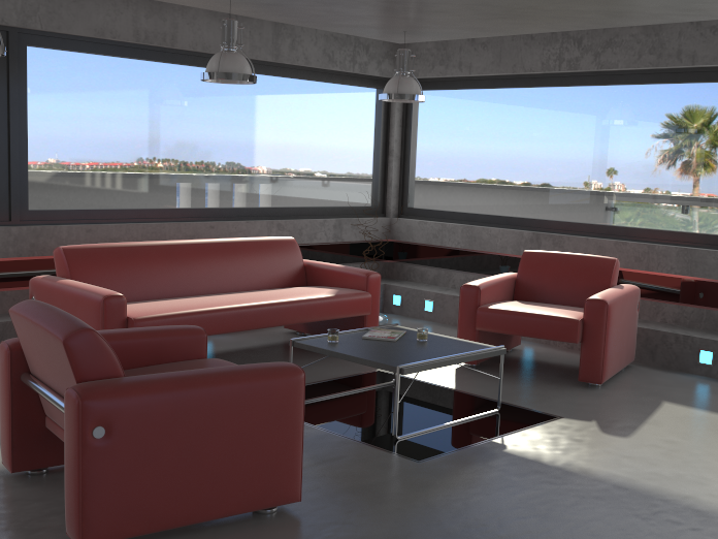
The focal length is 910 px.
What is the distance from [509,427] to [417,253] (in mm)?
4376

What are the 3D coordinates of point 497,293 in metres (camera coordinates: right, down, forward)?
(1.12, 0.20, 7.36)

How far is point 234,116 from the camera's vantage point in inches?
338

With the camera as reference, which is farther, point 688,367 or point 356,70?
point 356,70

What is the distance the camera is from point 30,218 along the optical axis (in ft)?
23.7

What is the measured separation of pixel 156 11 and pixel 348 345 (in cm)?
364

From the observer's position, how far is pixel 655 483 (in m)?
4.68

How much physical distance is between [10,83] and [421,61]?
4.29 metres

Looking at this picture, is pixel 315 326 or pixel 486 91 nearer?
pixel 315 326

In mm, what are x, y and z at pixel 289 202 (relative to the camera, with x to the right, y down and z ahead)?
(-697, -664, 9177)

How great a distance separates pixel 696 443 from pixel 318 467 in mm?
2326

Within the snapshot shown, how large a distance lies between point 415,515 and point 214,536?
0.92m

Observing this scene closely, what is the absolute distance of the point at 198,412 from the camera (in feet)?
12.3

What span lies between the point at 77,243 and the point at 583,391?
4.13 meters

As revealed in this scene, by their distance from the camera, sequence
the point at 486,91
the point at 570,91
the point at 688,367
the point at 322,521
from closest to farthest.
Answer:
the point at 322,521, the point at 688,367, the point at 570,91, the point at 486,91

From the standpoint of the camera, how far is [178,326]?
4832 millimetres

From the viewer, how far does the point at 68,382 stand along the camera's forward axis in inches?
148

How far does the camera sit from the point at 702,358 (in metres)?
7.25

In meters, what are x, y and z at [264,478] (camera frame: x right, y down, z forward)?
(-0.41, 0.91, 3.98)

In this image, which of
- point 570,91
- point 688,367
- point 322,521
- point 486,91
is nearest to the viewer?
point 322,521

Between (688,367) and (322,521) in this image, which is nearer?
(322,521)

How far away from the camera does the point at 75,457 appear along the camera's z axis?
11.5 ft

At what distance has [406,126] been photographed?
9.98m
